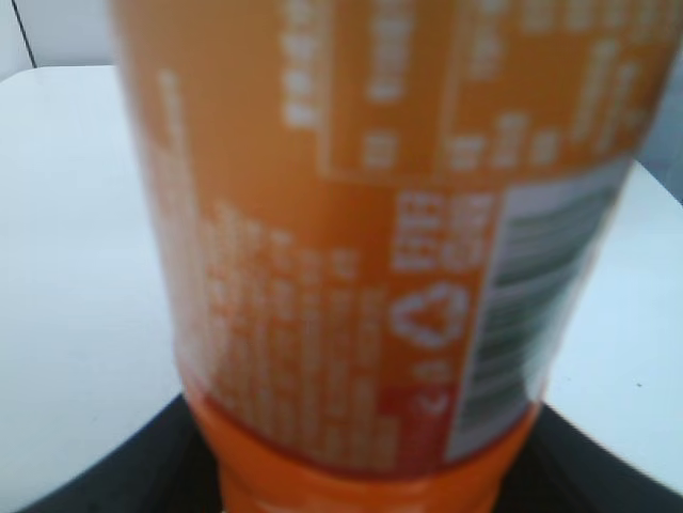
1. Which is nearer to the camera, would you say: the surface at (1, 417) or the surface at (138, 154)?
The nearer one is the surface at (1, 417).
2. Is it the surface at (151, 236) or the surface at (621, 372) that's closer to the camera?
The surface at (621, 372) is closer to the camera.
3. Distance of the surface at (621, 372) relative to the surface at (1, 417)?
approx 25.2 cm
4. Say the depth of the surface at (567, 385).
Depth: 21.5 cm.
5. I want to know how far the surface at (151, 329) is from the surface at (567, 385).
~18.6 cm
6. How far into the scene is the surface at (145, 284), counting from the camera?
Depth: 27.7 cm.
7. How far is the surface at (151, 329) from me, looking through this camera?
24.9 cm or so.
